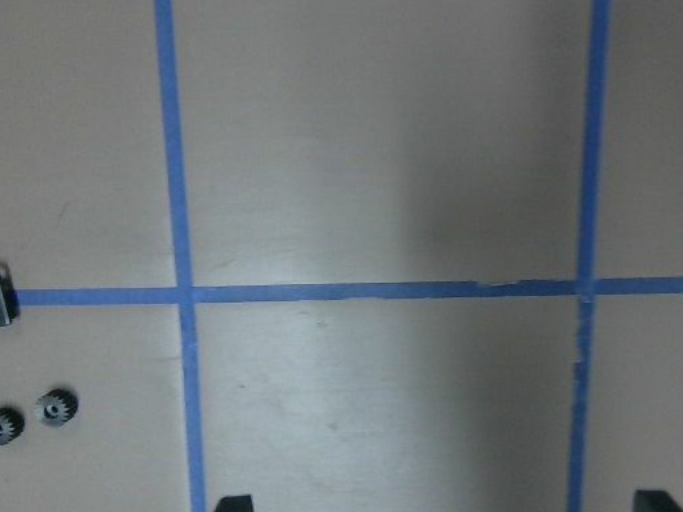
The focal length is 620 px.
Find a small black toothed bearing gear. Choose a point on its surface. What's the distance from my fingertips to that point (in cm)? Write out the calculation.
Where the fingertips would meet: at (439, 505), depth ≈ 16.0 cm
Small black toothed bearing gear: at (55, 407), depth ≈ 38.7 cm
Ahead = object depth − fingertip depth = 38.7 − 16.0 = 22.7 cm
Right of the fingertips ≈ -22.3 cm
Down from the fingertips ≈ 2.0 cm
Total distance = √(ahead² + right² + down²) = √(22.7² + (-22.3)² + 2.0²) = 31.9 cm
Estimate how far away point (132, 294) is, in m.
0.38
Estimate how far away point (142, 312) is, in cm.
38.0
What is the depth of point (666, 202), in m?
0.36
